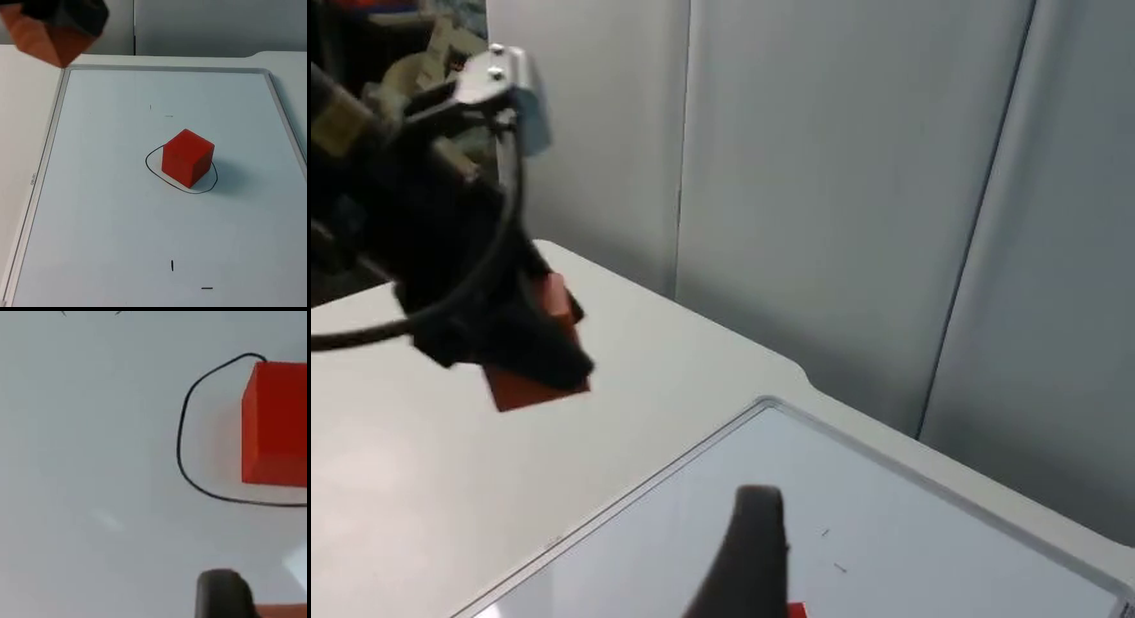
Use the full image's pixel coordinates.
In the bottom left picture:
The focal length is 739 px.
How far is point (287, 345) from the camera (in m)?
0.430
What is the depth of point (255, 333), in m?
0.433
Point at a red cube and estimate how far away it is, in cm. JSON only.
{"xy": [300, 423], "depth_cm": 35.6}
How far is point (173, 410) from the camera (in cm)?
41.3
